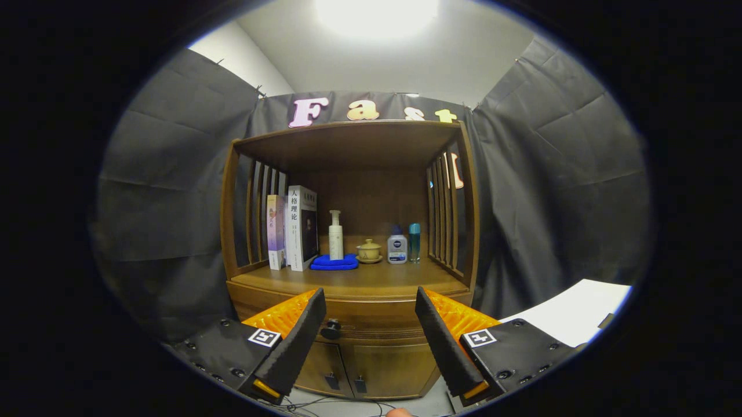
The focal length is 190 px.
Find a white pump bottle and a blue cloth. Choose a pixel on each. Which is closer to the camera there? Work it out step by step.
White pump bottle: pixel (336, 229), depth: about 57.2 cm
Blue cloth: pixel (323, 261), depth: about 51.5 cm
Comparison: 51.5 < 57.2
Closer to the camera: blue cloth
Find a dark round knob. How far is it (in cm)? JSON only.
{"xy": [331, 332], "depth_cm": 27.4}
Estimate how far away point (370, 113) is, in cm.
125.9
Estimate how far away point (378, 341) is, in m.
0.304
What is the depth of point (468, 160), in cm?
32.5
